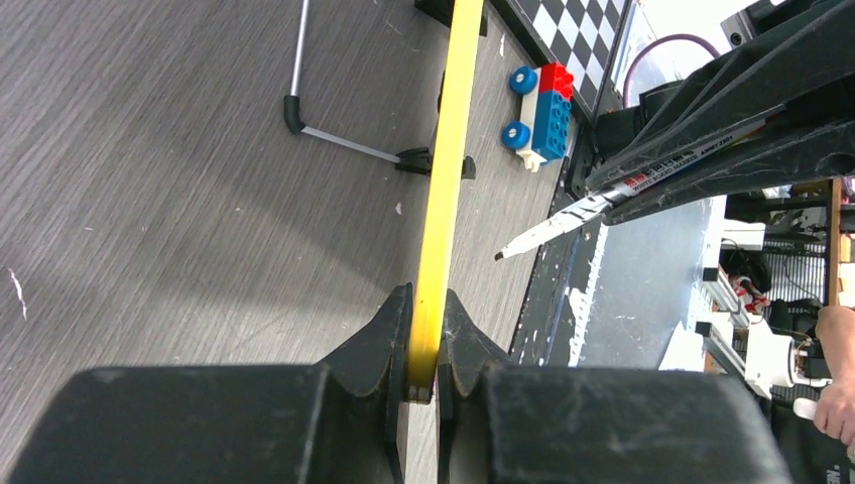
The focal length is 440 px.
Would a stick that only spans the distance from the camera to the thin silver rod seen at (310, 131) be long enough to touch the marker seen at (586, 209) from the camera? Yes.
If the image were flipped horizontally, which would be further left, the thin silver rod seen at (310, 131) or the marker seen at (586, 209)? The marker.
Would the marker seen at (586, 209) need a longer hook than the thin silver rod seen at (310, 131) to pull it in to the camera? No.
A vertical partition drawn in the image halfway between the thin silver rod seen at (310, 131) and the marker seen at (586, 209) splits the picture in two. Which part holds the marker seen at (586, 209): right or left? Right.
